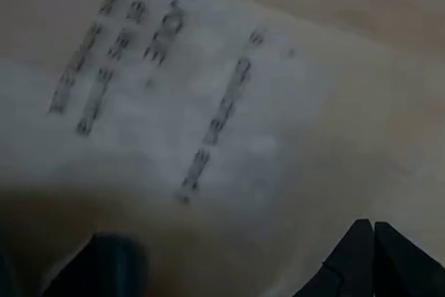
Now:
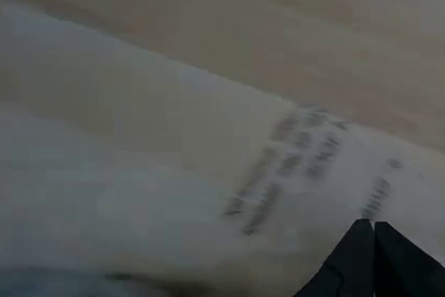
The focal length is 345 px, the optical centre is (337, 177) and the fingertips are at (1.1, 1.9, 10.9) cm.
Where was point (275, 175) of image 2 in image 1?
[106, 59]
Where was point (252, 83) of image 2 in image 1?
out of view
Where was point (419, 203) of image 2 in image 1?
[291, 87]
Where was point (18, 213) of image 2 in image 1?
out of view
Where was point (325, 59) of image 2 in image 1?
out of view
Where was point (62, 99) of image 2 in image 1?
out of view
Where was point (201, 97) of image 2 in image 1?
out of view
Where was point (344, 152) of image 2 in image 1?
[192, 26]
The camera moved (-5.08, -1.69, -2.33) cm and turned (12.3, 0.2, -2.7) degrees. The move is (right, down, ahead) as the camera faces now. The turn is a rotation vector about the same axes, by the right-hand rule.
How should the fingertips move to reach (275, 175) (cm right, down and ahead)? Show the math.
Match in image 1: (106, 59)
Lens distortion: small
With the camera's turn undone = (106, 59) rotated by (-12.3, -0.2, 2.7) degrees = (120, 127)
Shift in x = 120 - 275 = -155 px
Pixels from centre = 120 - 337 = -217 px
Depth = (focal length · move right - pixels from centre · move ahead) / shift = (345 · (-5.08) - (-217) · (-2.33)) / (-155) = (-1752.6 - 505.61) / (-155) = -2258.21 / (-155) = 14.6 cm
Right of the camera = (x - centre x) · depth / focal length = (275 - 337) · 14.6 / 345 = -2.6 cm
Down from the camera = (y - centre y) · depth / focal length = (175 - 177) · 14.6 / 345 = -0.1 cm
From the fingertips = (right, down, depth) - fingertips = (-2.6, -0.1, 14.6) - (1.1, 1.9, 10.9) = (-3.7, -2.0, 3.7) cm
Would closing now pinch that exact spot? no
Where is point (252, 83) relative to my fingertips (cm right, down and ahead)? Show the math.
Match in image 1: out of view, so can't triangulate
Estimated depth ≈ 14.8 cm
Right of the camera = (x - centre x) · depth / focal length = (252 - 337) · 14.8 / 345 = -3.6 cm
Down from the camera = (y - centre y) · depth / focal length = (83 - 177) · 14.8 / 345 = -4.0 cm
From the fingertips = (right, down, depth) - fingertips = (-3.6, -4.0, 14.8) - (1.1, 1.9, 10.9) = (-4.7, -5.9, 3.9) cm
Would closing now pinch that exact spot? no
